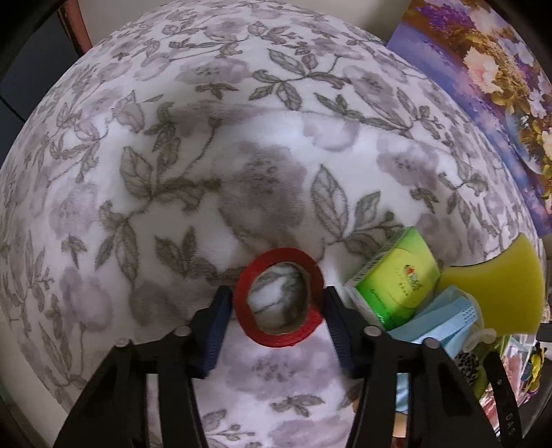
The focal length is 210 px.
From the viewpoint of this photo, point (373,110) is 6.4 inches away.
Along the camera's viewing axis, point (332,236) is 5.3 inches out.
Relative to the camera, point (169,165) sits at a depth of 5.2 inches.
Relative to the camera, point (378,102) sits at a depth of 6.6 inches.
